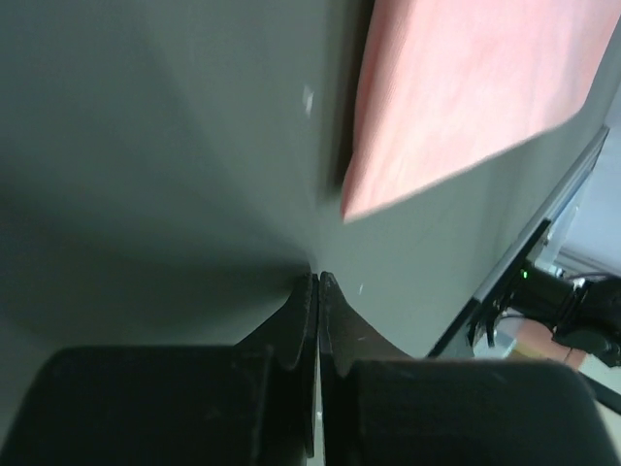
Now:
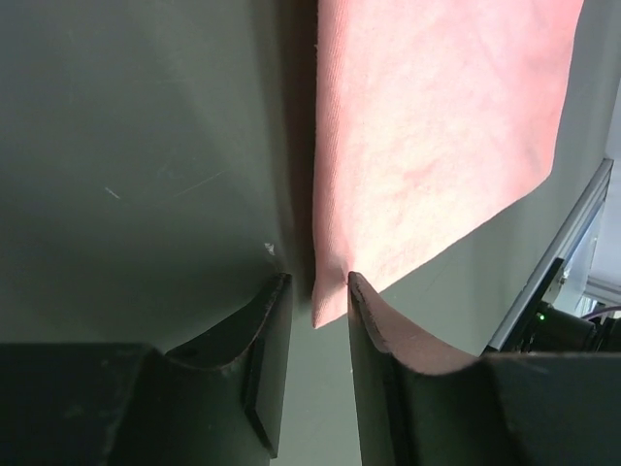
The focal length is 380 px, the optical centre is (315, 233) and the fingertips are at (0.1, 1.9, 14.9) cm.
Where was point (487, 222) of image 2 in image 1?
[517, 147]
